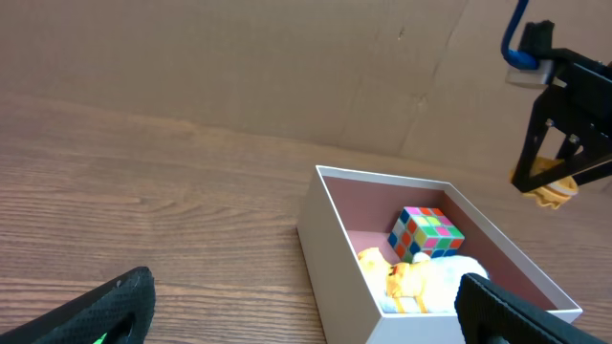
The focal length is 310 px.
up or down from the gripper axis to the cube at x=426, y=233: down
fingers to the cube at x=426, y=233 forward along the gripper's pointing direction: 0.218 m
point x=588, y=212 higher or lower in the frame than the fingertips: higher
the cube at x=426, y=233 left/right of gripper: right
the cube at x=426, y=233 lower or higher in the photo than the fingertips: higher
